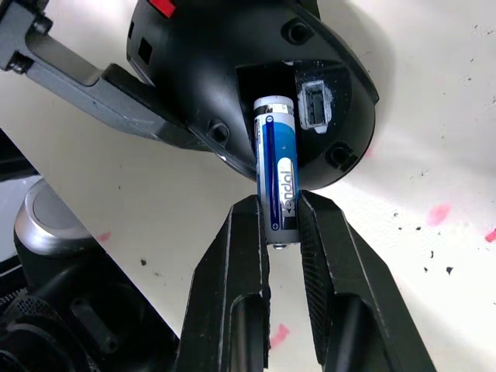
Measured end to end, the blue-and-silver battery is approximately 4.6 cm.
The blue-and-silver battery is roughly 1.2 cm across.
Looking through the camera, the blue-and-silver battery is about 9.4 cm away.
